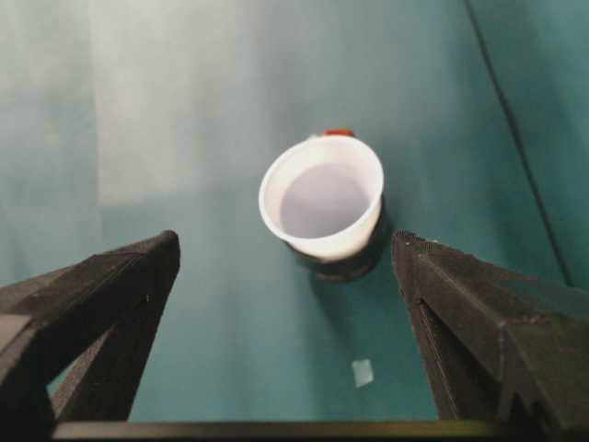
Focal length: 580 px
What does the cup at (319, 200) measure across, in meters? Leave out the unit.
0.080
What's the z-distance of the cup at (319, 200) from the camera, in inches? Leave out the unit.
15.7
